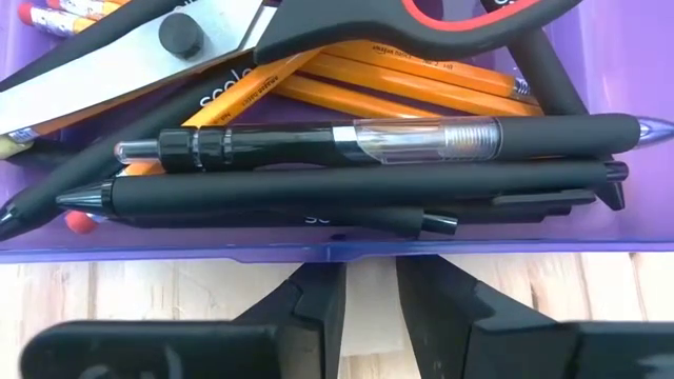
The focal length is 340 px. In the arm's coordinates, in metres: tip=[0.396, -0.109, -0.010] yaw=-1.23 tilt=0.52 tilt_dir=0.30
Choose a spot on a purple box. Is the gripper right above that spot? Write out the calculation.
Purple box: at (609, 32)
Where the gripper would land: (371, 249)
Error right in the image ~ 0.087 m
Error up in the image ~ 0.076 m
Image right, in the arm's axes = (cos(yaw), sin(yaw)) = (cos(-1.23), sin(-1.23)) = (0.334, -0.942)
Image up, in the arm's axes = (-sin(yaw), cos(yaw)) = (0.942, 0.334)
Move = error right * image right + error up * image up = 0.087 * (0.334, -0.942) + 0.076 * (0.942, 0.334) = (0.101, -0.057) m
Target = tip + move = (0.396, -0.109) + (0.101, -0.057) = (0.497, -0.166) m
Length of the move = sqrt(0.101**2 + (-0.057)**2) = 0.116 m
Lined up (within 0.02 m)? 0.116 >= 0.02, so no
